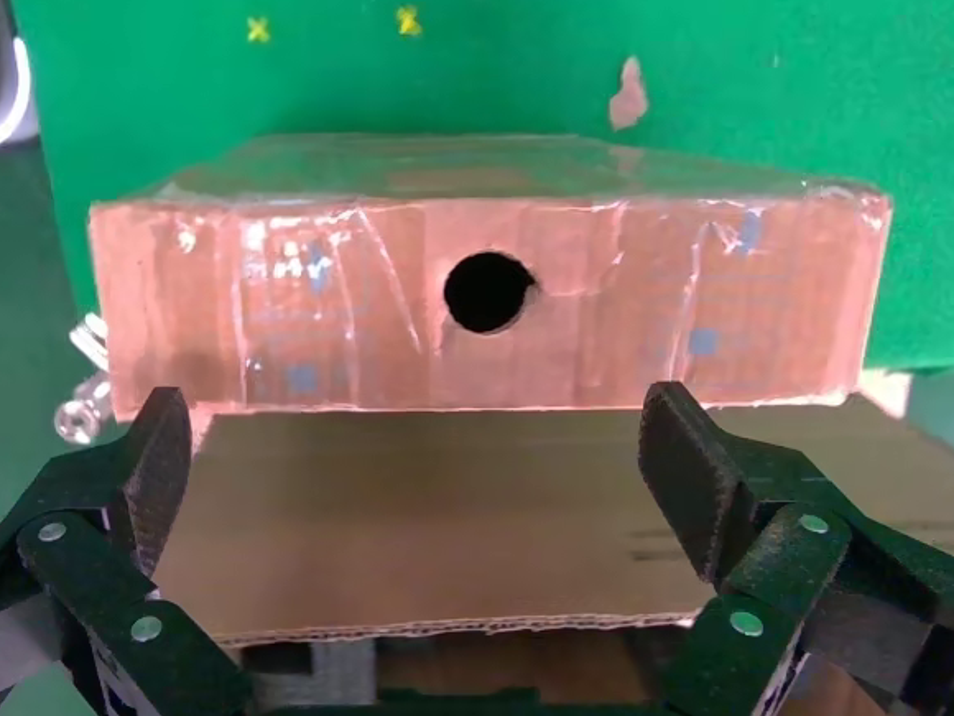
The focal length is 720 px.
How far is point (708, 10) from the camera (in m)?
0.34
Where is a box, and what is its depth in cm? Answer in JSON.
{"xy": [344, 270], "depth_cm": 15.8}
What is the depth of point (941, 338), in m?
0.39
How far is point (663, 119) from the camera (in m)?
0.36
